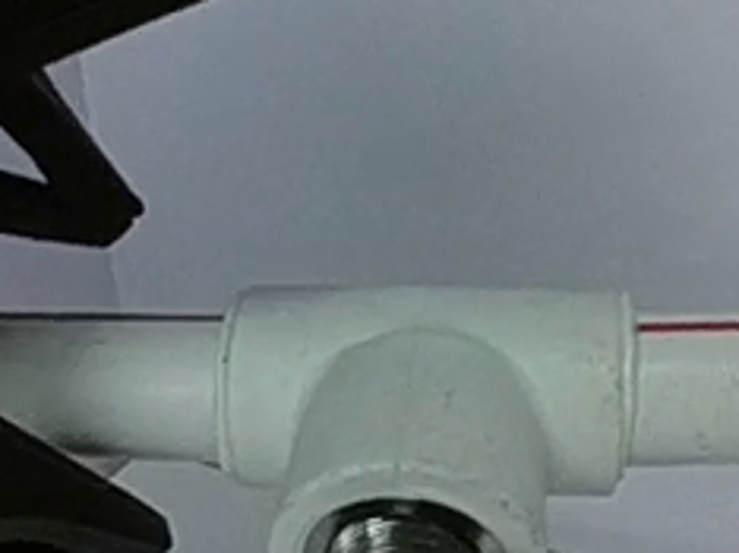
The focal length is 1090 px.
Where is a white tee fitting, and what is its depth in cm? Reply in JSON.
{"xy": [478, 406], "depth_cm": 14.3}
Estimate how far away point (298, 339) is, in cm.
15.4
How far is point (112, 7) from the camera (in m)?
0.120
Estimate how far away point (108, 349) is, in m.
0.159
